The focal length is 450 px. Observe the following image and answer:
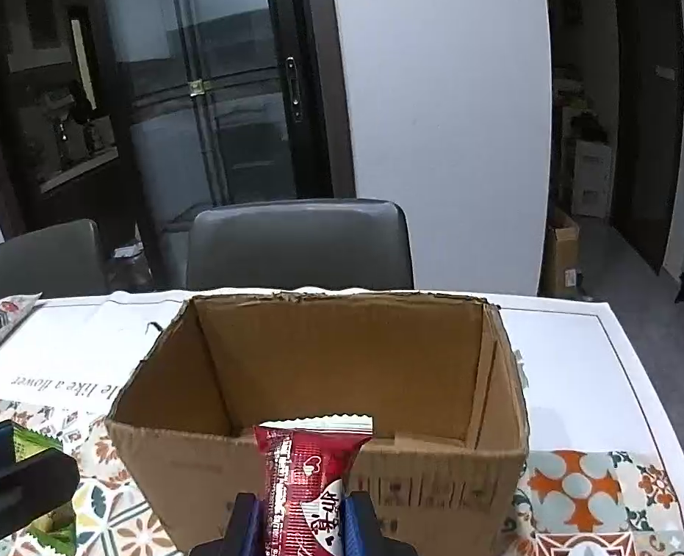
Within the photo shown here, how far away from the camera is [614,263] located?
2453 millimetres

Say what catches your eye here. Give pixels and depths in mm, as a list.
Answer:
- red snack (306, 518): 100 mm

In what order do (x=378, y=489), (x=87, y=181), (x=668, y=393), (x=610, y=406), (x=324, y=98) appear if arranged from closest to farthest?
(x=378, y=489) < (x=610, y=406) < (x=324, y=98) < (x=668, y=393) < (x=87, y=181)

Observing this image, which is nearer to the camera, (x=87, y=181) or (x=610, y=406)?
(x=610, y=406)

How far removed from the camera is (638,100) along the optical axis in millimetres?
2495

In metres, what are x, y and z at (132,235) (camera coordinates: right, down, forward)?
(-1.270, -0.312, 2.593)

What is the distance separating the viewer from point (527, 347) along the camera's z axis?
515mm

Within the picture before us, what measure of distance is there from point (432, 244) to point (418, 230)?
0.062 metres

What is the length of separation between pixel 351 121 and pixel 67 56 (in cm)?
230.4

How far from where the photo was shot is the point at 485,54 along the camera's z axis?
114.3 centimetres

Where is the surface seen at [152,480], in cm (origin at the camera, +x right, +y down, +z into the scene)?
(-11.6, 12.0, 23.8)

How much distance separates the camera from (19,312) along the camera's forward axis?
0.698 m

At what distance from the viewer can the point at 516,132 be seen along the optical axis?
123.0 cm

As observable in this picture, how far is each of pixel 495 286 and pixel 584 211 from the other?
2303 millimetres

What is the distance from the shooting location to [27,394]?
50.2 cm

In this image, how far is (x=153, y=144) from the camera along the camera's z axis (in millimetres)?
1529

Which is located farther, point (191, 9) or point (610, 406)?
point (191, 9)

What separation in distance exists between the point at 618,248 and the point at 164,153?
273.0 centimetres
